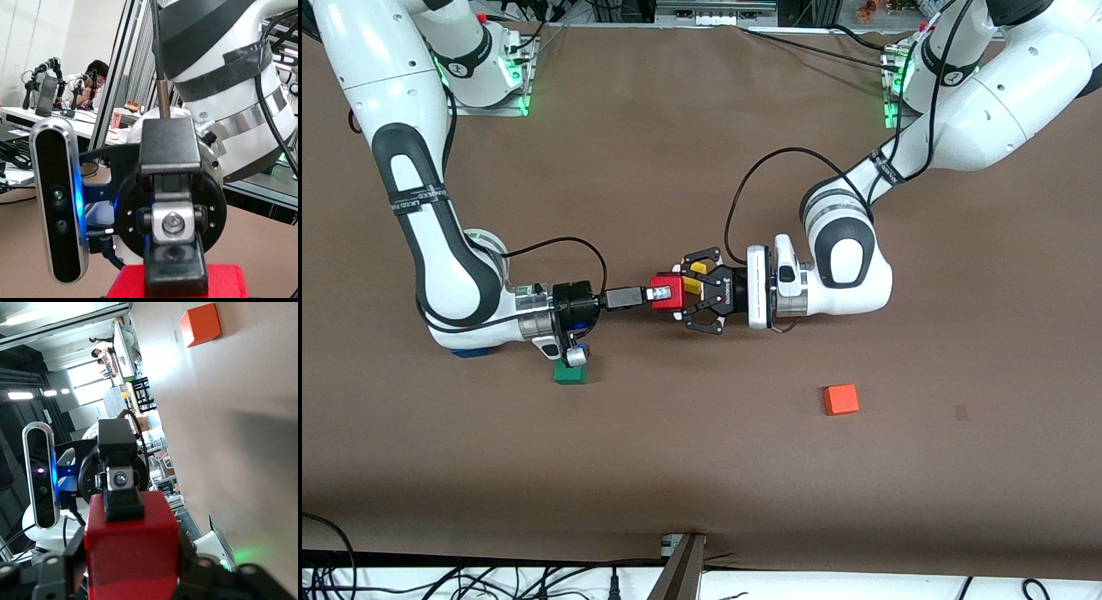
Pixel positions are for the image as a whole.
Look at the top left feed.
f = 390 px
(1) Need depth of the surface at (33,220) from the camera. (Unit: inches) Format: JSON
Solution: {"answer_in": 31.2}
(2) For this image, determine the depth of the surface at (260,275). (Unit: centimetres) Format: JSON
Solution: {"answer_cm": 78.8}
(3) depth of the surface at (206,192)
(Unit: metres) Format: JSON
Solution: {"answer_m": 0.212}
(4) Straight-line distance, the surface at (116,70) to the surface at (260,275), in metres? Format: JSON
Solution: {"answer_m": 0.907}
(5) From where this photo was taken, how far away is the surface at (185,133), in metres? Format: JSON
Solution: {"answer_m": 0.174}
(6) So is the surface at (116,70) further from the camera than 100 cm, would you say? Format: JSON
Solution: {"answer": true}
